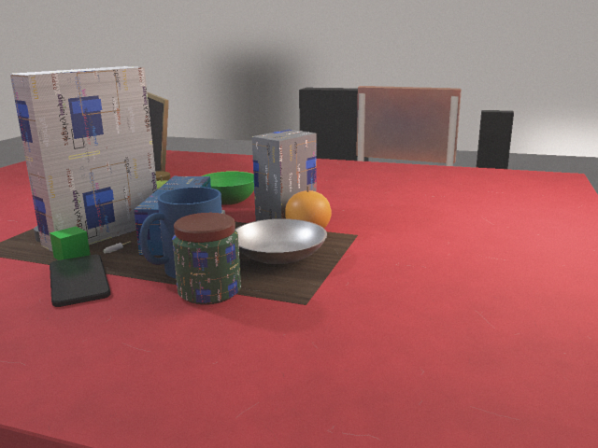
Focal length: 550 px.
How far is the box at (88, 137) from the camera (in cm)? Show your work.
Physical size ≈ 27.4 cm
Endpoints: (77, 69), (105, 239)
Size in pixels = sqrt((105 - 77)^2 + (239 - 69)^2) = 172 px
Distance = focal length * physical size / size in pixels = 550 * 27.4 / 172 = 87.6 cm
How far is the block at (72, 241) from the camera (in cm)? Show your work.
Physical size ≈ 5.3 cm
Endpoints: (51, 245), (87, 239)
Size in pixels = sqrt((87 - 51)^2 + (245 - 239)^2) = 36 px
Distance = focal length * physical size / size in pixels = 550 * 5.3 / 36 = 81.0 cm
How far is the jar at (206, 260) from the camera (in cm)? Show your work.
Physical size ≈ 11.8 cm
Endpoints: (204, 213), (209, 303)
Size in pixels = sqrt((209 - 204)^2 + (303 - 213)^2) = 90 px
Distance = focal length * physical size / size in pixels = 550 * 11.8 / 90 = 72.1 cm
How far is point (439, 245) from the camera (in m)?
0.880
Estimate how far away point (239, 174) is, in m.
1.169
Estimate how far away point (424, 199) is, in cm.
112.3
